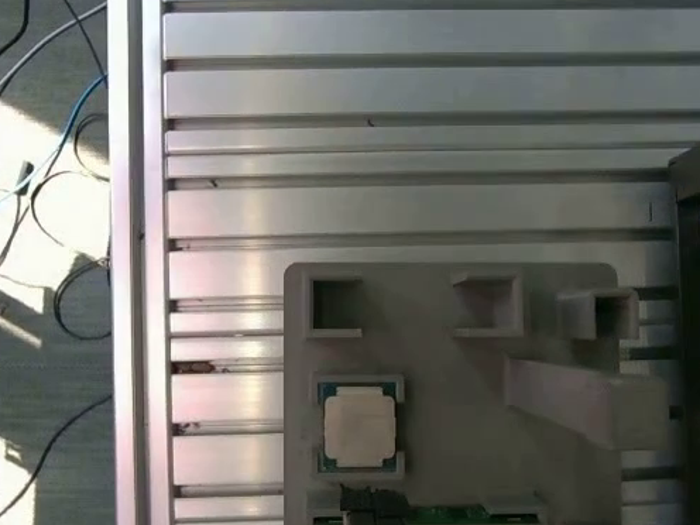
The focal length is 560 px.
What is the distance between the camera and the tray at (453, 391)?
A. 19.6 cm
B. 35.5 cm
B
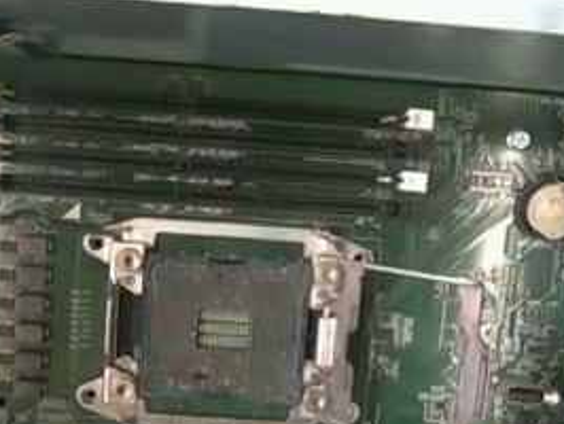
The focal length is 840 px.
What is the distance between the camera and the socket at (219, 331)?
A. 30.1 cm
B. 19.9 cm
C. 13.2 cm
A
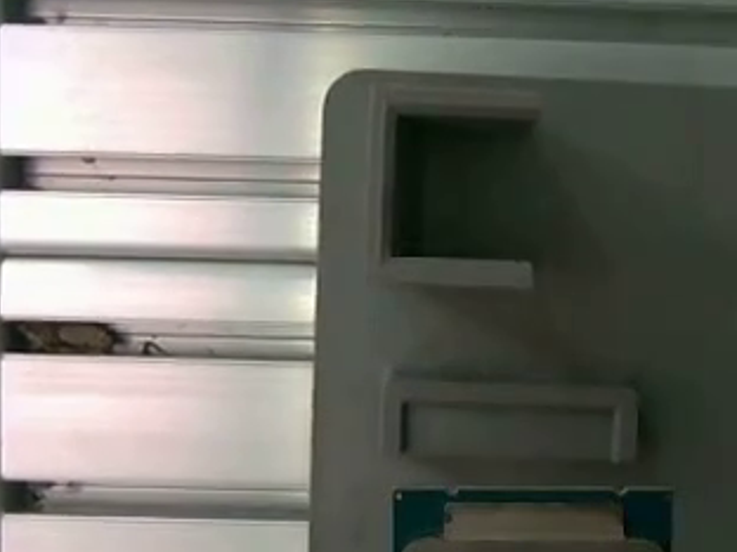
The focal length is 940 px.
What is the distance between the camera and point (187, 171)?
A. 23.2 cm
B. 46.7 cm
A
